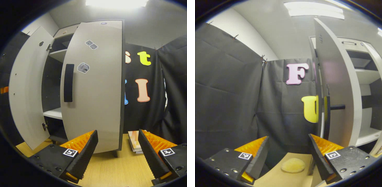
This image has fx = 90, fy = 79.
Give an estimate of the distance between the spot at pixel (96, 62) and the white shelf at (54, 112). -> 18.3 in
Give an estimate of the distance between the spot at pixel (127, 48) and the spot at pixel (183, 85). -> 36.2 in
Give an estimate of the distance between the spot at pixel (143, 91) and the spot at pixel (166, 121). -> 21.8 in
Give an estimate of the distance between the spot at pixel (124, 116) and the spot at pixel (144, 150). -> 33.4 in
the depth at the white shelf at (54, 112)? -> 21.3 in
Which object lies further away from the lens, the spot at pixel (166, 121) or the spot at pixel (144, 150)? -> the spot at pixel (166, 121)
